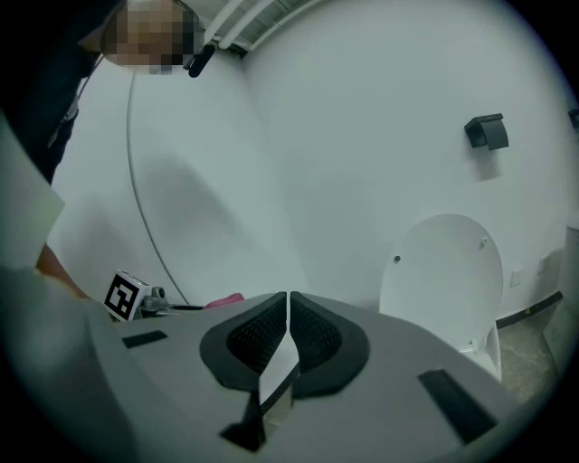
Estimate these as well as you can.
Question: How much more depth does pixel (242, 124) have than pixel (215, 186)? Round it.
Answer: 17 cm

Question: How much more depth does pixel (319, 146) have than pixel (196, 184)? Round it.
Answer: 18 cm

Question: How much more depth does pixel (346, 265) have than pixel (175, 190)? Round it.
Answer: 31 cm

